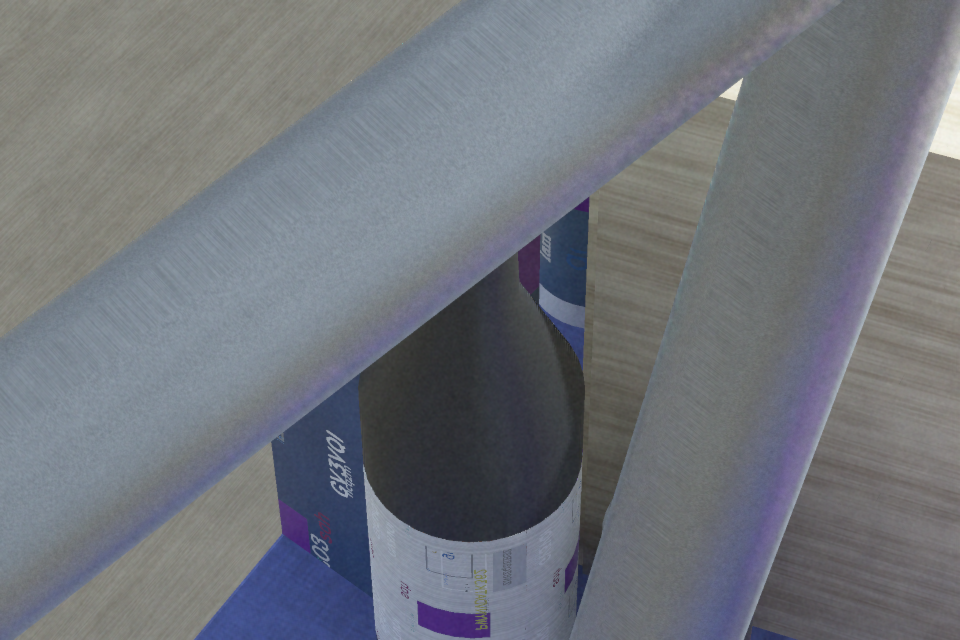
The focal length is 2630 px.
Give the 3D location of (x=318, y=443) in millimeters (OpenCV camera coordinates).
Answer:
(-61, 46, 987)

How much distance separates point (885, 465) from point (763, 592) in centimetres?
11.1

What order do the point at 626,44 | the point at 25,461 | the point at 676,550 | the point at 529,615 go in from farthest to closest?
the point at 529,615 → the point at 676,550 → the point at 626,44 → the point at 25,461

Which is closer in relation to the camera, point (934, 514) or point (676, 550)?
point (676, 550)

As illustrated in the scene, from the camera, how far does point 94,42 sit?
237.6 cm

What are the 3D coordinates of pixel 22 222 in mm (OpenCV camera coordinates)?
(-390, -83, 2247)

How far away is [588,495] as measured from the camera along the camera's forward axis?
39.76 inches

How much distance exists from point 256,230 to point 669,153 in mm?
358

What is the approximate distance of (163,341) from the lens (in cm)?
49.2

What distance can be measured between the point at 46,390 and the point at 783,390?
240 mm

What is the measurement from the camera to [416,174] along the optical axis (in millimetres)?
508

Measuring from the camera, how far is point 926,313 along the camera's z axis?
0.856 m

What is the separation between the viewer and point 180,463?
49.6 cm

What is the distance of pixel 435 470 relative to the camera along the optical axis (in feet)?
2.814

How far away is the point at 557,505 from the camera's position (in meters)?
0.892

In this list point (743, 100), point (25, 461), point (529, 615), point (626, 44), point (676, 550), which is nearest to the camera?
point (25, 461)

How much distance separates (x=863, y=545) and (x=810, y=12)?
453 mm

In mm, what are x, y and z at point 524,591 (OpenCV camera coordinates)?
(16, 95, 919)

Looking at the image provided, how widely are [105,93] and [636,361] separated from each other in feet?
4.833

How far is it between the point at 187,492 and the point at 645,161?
372 millimetres

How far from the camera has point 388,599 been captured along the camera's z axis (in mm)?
945

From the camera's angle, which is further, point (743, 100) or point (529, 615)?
point (529, 615)
